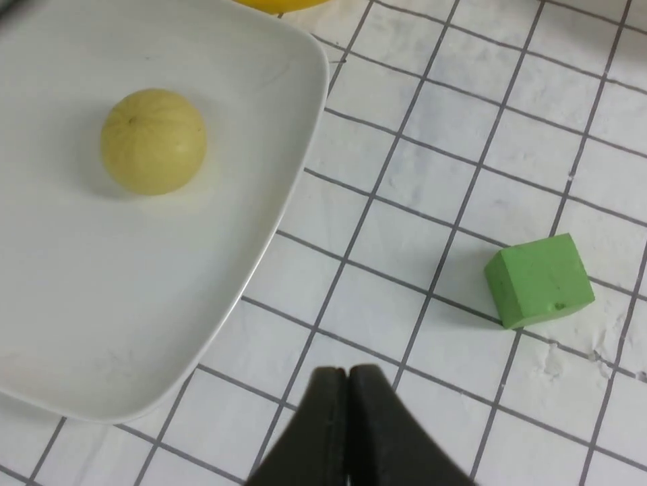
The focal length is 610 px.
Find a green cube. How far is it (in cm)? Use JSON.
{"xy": [539, 280], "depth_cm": 28.4}
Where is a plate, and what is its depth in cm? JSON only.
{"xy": [11, 283], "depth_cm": 32.1}
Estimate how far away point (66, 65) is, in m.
0.360
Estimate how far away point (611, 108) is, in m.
0.351
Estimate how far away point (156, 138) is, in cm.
29.9
